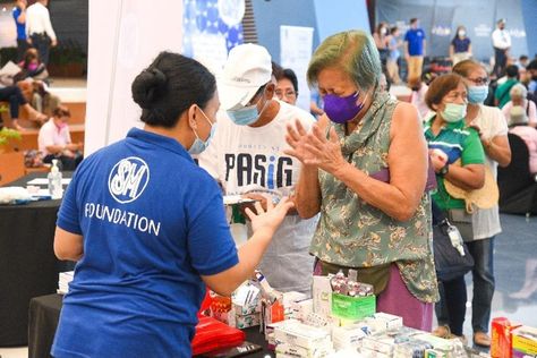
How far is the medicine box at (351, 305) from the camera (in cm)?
223.8
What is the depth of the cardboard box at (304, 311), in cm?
234.4
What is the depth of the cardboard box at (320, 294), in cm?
231.1
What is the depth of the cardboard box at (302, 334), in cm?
213.7
